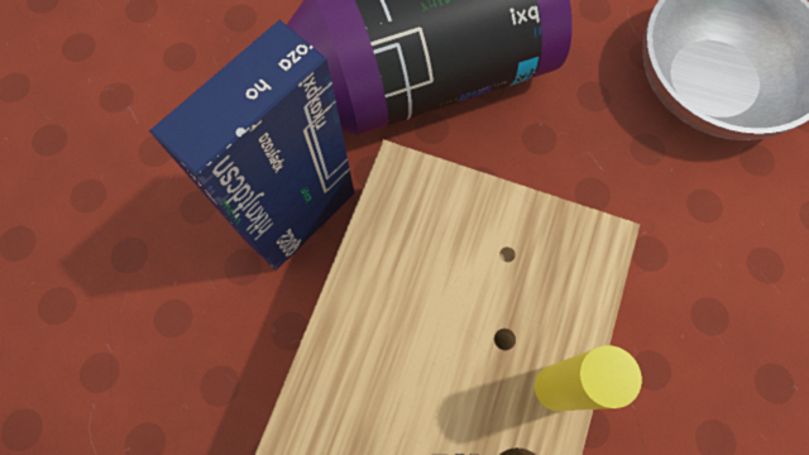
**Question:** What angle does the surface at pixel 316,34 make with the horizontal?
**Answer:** about 36°

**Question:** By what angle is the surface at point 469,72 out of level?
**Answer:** about 70°

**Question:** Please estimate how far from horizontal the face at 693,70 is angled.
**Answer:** about 0°

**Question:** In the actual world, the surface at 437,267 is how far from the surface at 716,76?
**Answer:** about 8 in

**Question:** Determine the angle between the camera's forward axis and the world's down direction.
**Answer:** about 18°

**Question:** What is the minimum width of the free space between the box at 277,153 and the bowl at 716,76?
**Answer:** about 6 in

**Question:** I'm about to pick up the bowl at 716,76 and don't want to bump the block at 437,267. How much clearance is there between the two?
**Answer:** about 3 in

